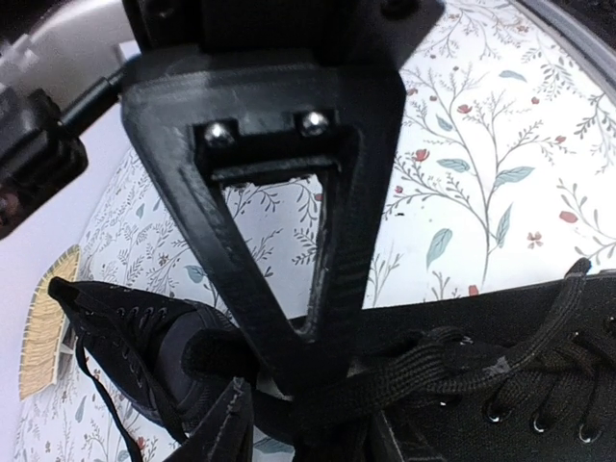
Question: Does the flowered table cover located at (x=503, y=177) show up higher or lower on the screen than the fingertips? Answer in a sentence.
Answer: In the shot, the flowered table cover located at (x=503, y=177) appears higher than the fingertips.

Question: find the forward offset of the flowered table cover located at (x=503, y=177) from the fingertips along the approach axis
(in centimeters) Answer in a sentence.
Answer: Along where the gripper points, the separation between its tips and the flowered table cover located at (x=503, y=177) is 10.8 cm.

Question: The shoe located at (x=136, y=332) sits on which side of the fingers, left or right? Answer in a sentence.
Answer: The shoe located at (x=136, y=332) is positioned to the gripper's left.

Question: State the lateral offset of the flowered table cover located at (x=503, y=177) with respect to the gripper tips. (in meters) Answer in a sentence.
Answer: With respect to the gripper tips, the lateral displacement of the flowered table cover located at (x=503, y=177) is 0.120 m right.

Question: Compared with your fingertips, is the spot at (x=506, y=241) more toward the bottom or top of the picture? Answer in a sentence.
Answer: The spot at (x=506, y=241) is nearer the top of the picture than the fingertips.

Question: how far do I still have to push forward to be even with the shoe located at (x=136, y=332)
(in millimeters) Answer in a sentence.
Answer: Along the tool axis, the shoe located at (x=136, y=332) sits beyond the tool tip by 76 mm.

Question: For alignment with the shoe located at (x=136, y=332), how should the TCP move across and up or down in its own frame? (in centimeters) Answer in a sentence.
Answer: The in-plane displacement from the gripper axis to the shoe located at (x=136, y=332) amounts to 11.0 cm left and 5.6 cm down.

